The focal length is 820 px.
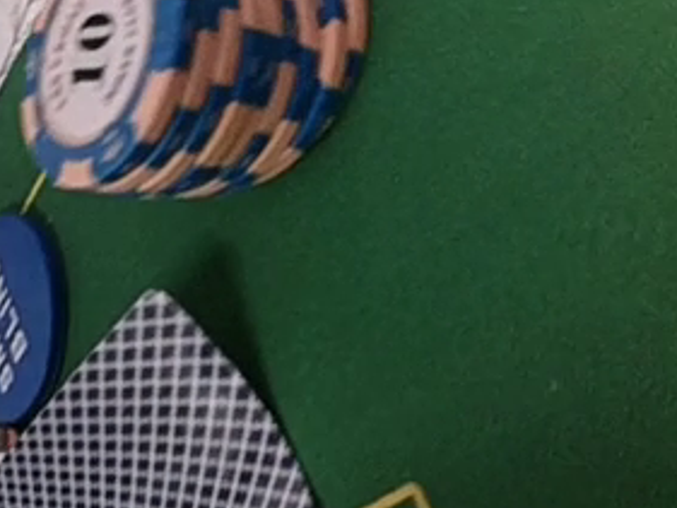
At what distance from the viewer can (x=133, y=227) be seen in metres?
0.151

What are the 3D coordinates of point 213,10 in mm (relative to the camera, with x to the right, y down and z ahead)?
(-16, -31, 102)

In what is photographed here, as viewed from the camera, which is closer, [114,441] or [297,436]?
[297,436]

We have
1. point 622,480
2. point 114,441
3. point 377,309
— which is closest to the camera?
point 622,480

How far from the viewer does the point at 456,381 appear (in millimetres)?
104

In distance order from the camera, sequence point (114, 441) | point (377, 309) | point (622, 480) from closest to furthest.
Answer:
point (622, 480), point (377, 309), point (114, 441)

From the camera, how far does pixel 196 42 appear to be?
10.0cm

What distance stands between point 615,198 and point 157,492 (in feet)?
0.297

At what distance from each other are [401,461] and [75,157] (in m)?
0.061

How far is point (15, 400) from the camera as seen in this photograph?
169mm

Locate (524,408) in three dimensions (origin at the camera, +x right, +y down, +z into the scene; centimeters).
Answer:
(2.3, 1.9, 9.8)

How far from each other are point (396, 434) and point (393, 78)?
0.163 feet

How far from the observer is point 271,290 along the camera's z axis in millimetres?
127

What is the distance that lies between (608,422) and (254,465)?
0.057 m

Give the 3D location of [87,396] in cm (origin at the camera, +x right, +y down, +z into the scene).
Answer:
(-4.6, 2.6, 14.4)

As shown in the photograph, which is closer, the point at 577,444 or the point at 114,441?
the point at 577,444

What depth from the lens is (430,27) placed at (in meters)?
0.111

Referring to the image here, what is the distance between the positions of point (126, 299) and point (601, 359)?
0.092 m

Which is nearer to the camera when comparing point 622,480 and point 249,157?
point 622,480

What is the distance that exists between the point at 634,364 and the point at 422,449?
1.25 inches

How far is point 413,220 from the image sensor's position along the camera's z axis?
0.364 ft

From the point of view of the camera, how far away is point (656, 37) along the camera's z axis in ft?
0.296

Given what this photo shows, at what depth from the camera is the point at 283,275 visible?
0.125 m
